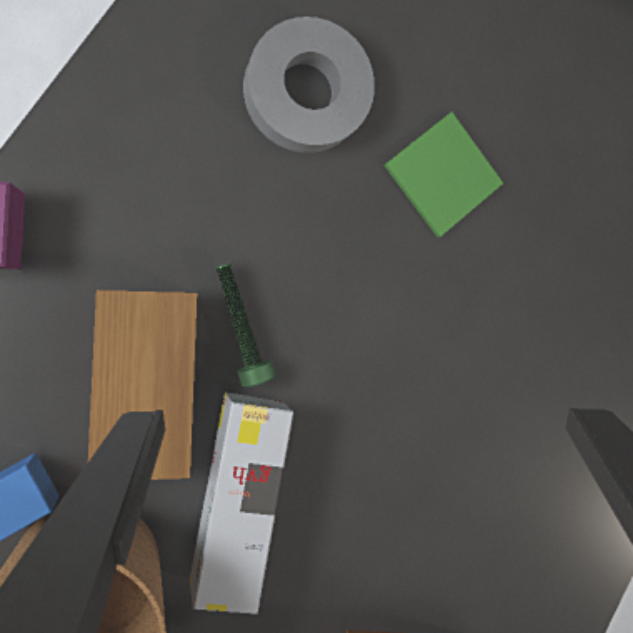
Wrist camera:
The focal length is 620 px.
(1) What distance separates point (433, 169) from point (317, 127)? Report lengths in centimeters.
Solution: 7.8 centimetres
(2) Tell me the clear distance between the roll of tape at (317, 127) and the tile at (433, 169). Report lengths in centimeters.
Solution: 2.7 centimetres
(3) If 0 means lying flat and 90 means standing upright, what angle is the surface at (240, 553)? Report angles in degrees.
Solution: 0°
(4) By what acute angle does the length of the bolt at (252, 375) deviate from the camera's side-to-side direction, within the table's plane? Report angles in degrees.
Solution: 72°
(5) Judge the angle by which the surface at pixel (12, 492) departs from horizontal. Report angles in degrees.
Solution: 0°
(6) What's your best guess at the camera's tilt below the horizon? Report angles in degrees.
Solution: 75°
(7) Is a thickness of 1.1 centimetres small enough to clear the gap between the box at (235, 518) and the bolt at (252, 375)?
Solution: no
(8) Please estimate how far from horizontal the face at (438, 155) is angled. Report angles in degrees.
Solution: 0°
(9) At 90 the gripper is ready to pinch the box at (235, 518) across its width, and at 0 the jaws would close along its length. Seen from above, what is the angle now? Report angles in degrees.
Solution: 79°
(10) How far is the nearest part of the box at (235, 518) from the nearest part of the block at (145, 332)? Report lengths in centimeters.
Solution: 1.3 centimetres
